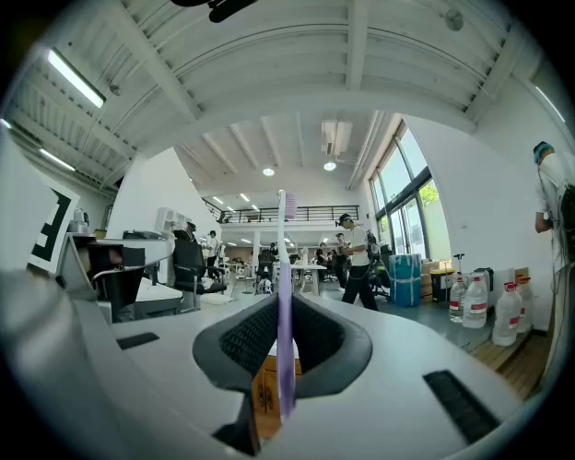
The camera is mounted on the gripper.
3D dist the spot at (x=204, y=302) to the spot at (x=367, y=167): 5.87 m
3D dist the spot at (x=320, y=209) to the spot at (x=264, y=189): 2.76 m
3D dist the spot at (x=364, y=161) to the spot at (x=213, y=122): 4.97 m
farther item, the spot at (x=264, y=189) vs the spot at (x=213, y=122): The spot at (x=264, y=189)
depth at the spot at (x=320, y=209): 5.92 m
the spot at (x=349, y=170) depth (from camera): 5.83 m
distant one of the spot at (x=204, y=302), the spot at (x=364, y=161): The spot at (x=364, y=161)
